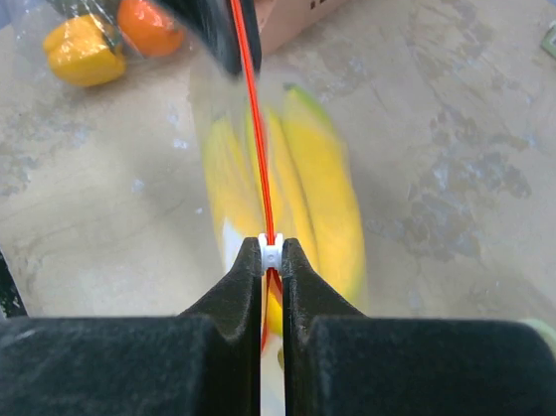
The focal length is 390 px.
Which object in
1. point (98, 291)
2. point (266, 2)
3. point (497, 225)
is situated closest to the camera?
point (497, 225)

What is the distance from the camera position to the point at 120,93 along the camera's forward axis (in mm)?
496

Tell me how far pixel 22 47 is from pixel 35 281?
0.336m

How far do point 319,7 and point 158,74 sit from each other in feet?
0.715

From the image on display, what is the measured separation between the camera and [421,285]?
39.0cm

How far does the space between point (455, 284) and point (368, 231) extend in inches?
3.88

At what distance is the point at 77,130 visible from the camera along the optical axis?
49.0cm

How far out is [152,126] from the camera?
478 mm

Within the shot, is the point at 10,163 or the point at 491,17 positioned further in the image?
the point at 10,163

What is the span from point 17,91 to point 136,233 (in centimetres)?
27.8

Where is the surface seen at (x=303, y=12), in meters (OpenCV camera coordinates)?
(0.031, -0.232, 0.457)

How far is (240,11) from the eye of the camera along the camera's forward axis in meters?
0.138

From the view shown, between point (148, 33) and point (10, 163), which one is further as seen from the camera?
point (10, 163)

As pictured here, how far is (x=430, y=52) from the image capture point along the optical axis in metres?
0.456

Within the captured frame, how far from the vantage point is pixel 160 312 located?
1.370 feet

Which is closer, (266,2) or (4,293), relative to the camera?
(4,293)

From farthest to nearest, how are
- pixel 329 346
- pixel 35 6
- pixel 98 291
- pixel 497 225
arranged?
1. pixel 35 6
2. pixel 98 291
3. pixel 497 225
4. pixel 329 346

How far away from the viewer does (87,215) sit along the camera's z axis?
45.8 cm

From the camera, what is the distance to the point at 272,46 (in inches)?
18.62

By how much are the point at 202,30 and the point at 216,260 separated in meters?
0.304

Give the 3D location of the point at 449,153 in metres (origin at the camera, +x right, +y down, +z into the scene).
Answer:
(0.185, -0.059, 0.422)

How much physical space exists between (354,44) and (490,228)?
0.866ft

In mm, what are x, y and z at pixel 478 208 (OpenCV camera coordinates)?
(208, 1, 402)
